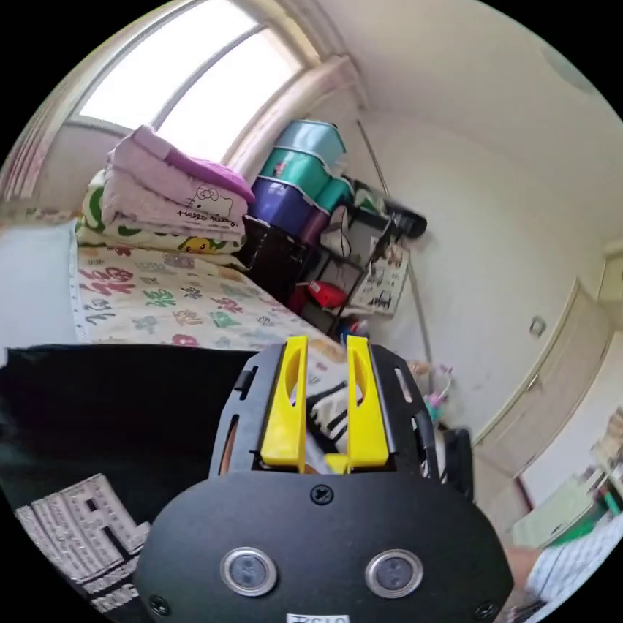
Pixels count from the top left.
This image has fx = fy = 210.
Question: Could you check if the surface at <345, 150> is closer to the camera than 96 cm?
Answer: No.

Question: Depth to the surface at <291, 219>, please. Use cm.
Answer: 154.8

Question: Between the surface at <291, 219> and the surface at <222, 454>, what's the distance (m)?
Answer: 1.683

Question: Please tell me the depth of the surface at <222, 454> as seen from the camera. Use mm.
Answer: 58

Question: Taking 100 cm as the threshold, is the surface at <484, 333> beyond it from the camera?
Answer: Yes.

